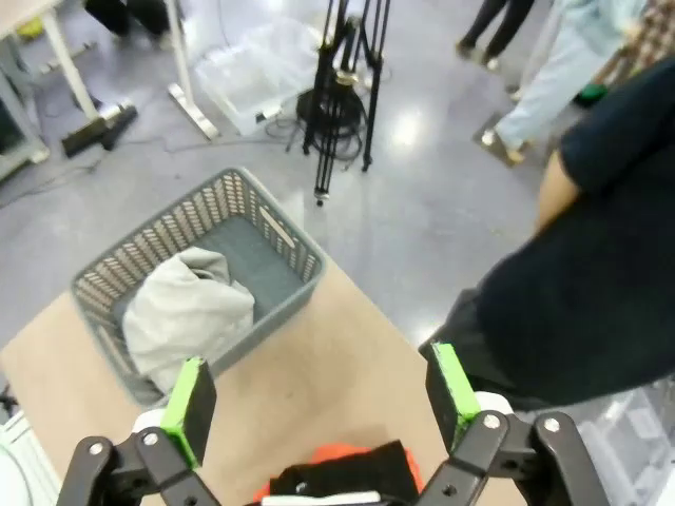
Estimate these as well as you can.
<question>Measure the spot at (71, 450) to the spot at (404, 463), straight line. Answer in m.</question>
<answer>0.51</answer>
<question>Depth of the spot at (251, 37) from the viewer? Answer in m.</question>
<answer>1.92</answer>
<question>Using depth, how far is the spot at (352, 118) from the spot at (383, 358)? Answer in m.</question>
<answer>1.60</answer>
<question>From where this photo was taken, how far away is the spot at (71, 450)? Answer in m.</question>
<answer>0.45</answer>
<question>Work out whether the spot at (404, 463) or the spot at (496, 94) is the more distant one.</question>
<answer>spot at (496, 94)</answer>
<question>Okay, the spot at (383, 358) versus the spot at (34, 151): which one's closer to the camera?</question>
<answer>spot at (383, 358)</answer>
